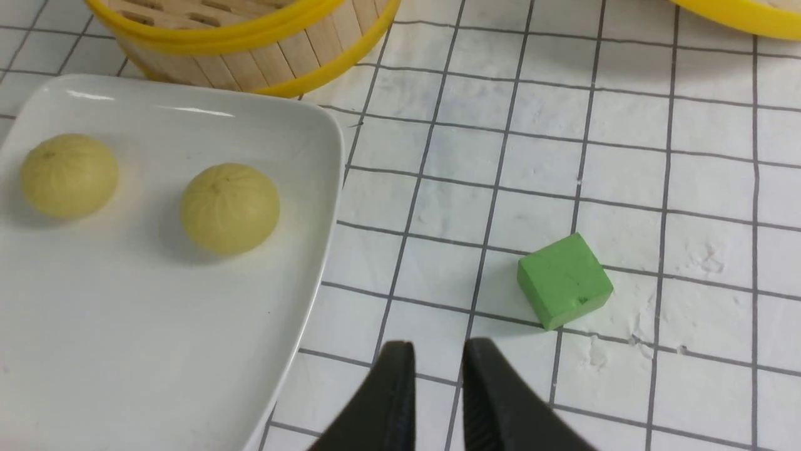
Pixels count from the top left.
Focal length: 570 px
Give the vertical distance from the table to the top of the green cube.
roughly 3.6 centimetres
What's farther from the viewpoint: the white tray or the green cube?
the white tray
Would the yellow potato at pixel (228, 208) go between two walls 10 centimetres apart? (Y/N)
Y
